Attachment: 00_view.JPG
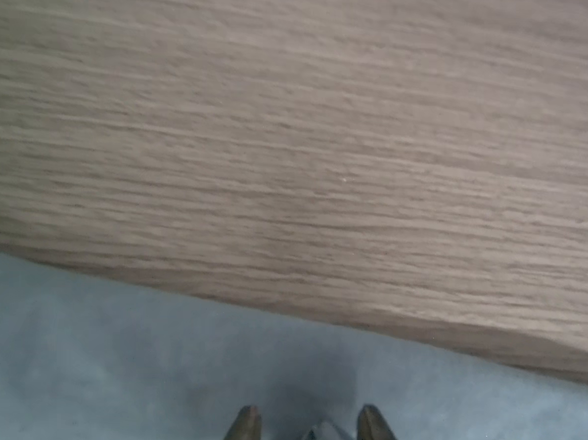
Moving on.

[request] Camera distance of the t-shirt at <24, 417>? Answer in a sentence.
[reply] Measured from the camera, the t-shirt at <24, 417> is 9.7 cm away.
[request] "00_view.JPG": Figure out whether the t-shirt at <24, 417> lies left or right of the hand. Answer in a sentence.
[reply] Relative to the end effector, the t-shirt at <24, 417> falls on the left.
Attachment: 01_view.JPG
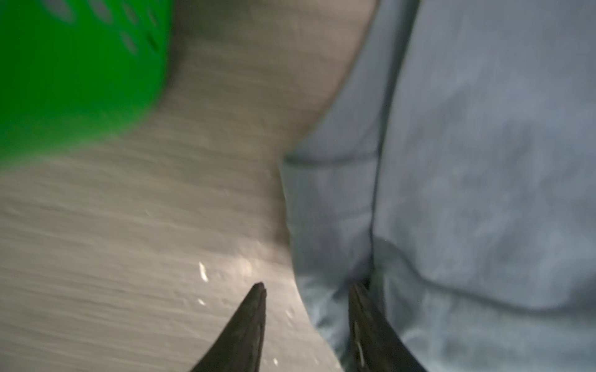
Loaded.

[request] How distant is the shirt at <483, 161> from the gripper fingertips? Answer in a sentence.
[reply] The gap between the jaw tips and the shirt at <483, 161> is about 9.7 cm.
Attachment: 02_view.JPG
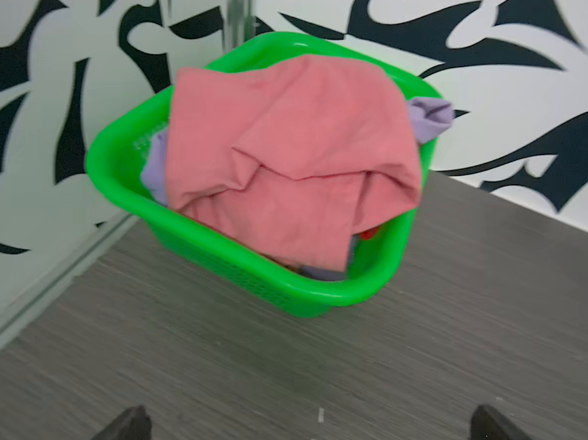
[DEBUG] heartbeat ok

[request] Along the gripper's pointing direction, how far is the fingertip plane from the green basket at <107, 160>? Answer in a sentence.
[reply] The along-axis distance from the fingertips to the green basket at <107, 160> works out to 20.7 cm.
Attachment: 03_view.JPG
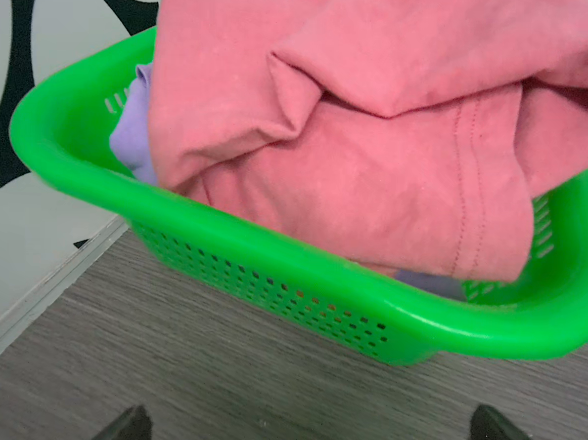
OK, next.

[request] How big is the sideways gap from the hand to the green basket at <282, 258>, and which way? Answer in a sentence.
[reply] Seen from the wrist camera, the green basket at <282, 258> is offset from the fingertips by 0.5 cm left.
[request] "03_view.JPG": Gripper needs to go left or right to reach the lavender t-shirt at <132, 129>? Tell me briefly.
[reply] The lavender t-shirt at <132, 129> lies to the gripper's left.
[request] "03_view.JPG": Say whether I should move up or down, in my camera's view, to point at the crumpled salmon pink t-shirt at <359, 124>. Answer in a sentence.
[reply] In image space, the end effector points at the crumpled salmon pink t-shirt at <359, 124> after moving up.
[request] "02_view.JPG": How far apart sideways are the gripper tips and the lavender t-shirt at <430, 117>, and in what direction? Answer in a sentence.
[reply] The lateral offset of the lavender t-shirt at <430, 117> from the gripper fingertips is 14.5 cm right.
